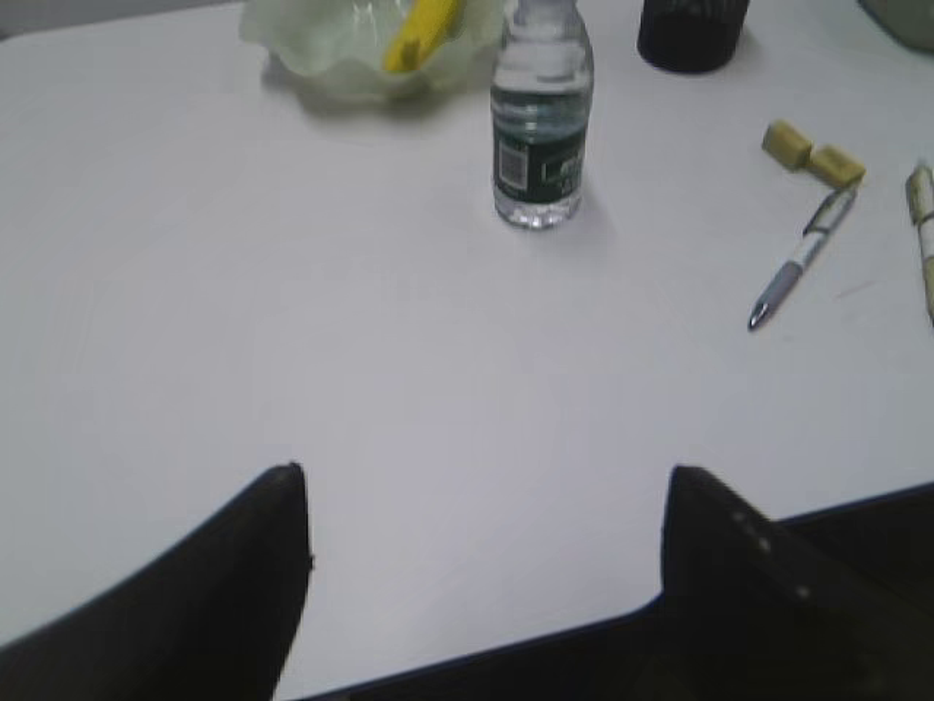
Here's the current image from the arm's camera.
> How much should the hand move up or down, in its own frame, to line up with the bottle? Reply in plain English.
Roughly 6.3 centimeters up.
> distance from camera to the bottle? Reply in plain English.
Approximately 38.5 centimeters.
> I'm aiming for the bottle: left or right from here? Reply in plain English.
Looks like right.
